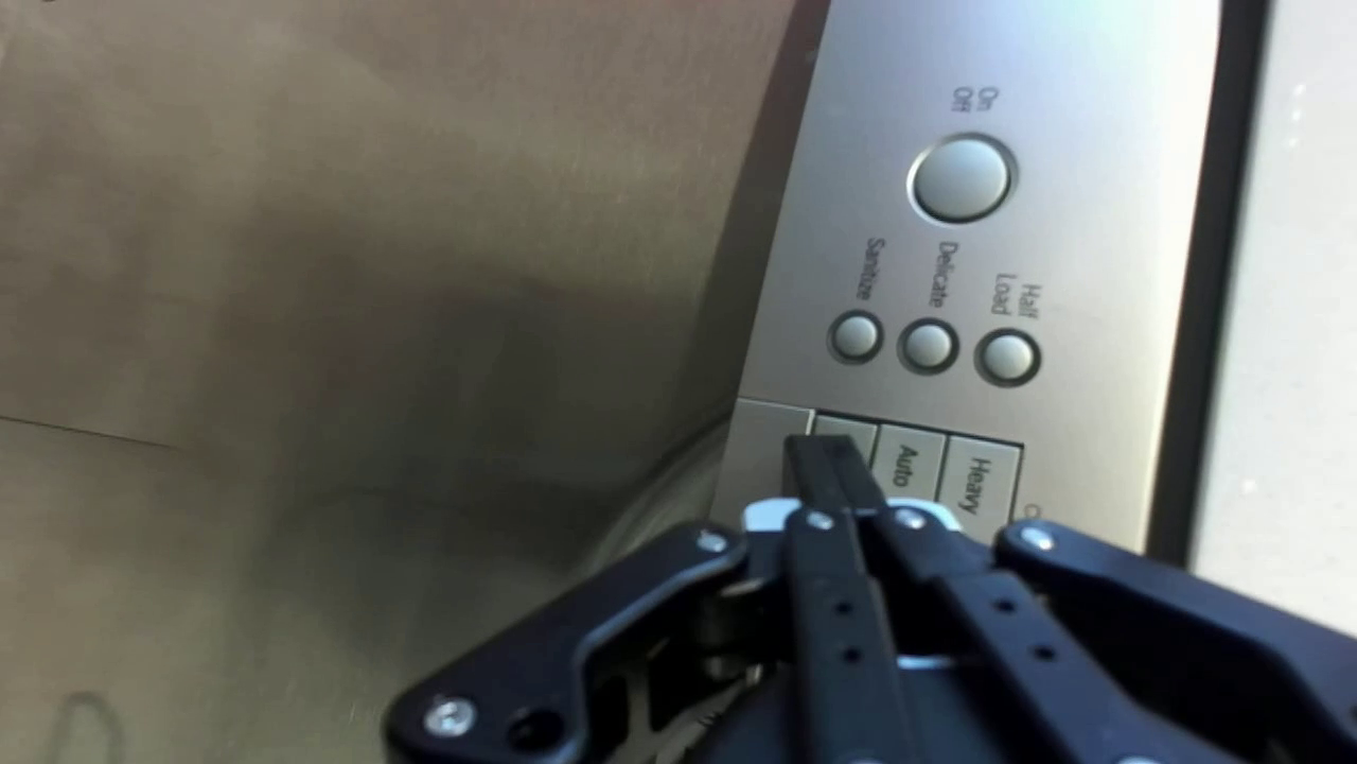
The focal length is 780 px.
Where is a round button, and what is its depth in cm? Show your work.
Location: (1010, 357)
Opposite edges: (1008, 330), (1008, 385)
Span in the image = 385 − 330 = 55 px
Physical span ≈ 1.2 cm
Depth = focal length × physical span / span in the image = 780 × 1.2 / 55 = 17.0 cm
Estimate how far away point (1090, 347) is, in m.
0.166
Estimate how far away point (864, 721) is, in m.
0.076
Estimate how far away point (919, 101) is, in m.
0.195
